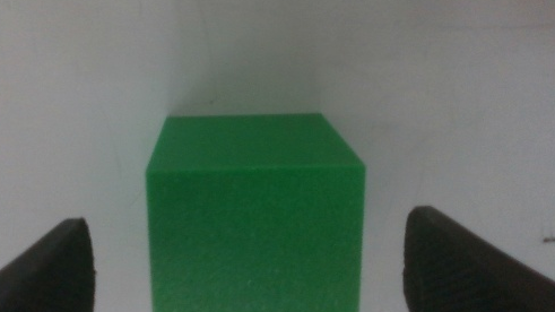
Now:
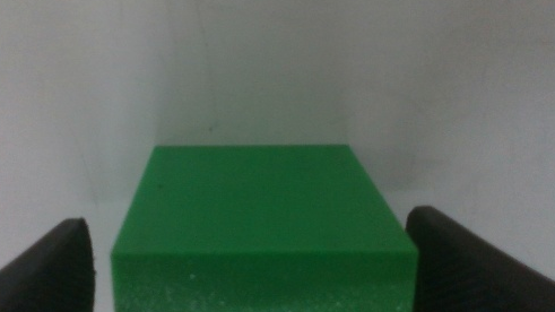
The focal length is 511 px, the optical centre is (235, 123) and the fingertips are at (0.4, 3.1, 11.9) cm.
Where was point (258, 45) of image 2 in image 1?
[248, 34]
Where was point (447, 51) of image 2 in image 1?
[395, 36]
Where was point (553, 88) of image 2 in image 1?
[480, 65]
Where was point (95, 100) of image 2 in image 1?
[119, 79]
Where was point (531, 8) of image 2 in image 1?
[459, 1]
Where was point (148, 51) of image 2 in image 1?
[161, 39]
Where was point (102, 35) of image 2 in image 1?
[124, 27]
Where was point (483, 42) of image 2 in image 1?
[423, 28]
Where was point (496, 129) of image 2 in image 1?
[438, 98]
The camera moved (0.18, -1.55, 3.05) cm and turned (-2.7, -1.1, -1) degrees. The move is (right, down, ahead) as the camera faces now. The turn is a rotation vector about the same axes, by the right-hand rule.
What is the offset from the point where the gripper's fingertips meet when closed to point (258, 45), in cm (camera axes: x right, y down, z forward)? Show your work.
In image 1: (248, 34)
Lens distortion: small
With the camera's turn undone = (248, 34) rotated by (2.7, 1.1, 1) degrees = (260, 9)
Disparity in y = 9 - 45 = -36 px
Pixels from centre = 9 - 123 = -114 px
Depth = (focal length × move down - pixels from centre × move ahead) / disparity = (511 × (-1.55) - (-114) × 3.05) / (-36) = (-792.05 - (-347.7)) / (-36) = -444.35 / (-36) = 12.3 cm
Right of the camera = (x - centre x) × depth / focal length = (258 - 235) × 12.3 / 511 = 0.6 cm
Down from the camera = (y - centre y) × depth / focal length = (45 - 123) × 12.3 / 511 = -1.9 cm
Offset = (right, down, depth) - fingertips = (0.6, -1.9, 12.3) - (0.4, 3.1, 11.9) = (0.2, -5.0, 0.4) cm
Is that point where the fingertips would close? no
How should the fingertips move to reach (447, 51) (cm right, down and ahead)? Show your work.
In image 1: (395, 36)
Lens distortion: small
With the camera's turn undone = (395, 36) rotated by (2.7, 1.1, 1) degrees = (409, 13)
Disparity in x = 409 - 447 = -38 px
Pixels from centre = 409 - 235 = 174 px
Depth = (focal length × move right - pixels from centre × move ahead) / disparity = (511 × 0.18 - 174 × 3.05) / (-38) = (91.98 - 530.7) / (-38) = -438.72 / (-38) = 11.5 cm
Right of the camera = (x - centre x) × depth / focal length = (447 - 235) × 11.5 / 511 = 4.8 cm
Down from the camera = (y - centre y) × depth / focal length = (51 - 123) × 11.5 / 511 = -1.6 cm
Offset = (right, down, depth) - fingertips = (4.8, -1.6, 11.5) - (0.4, 3.1, 11.9) = (4.4, -4.7, -0.4) cm
Is that point where the fingertips would close? no
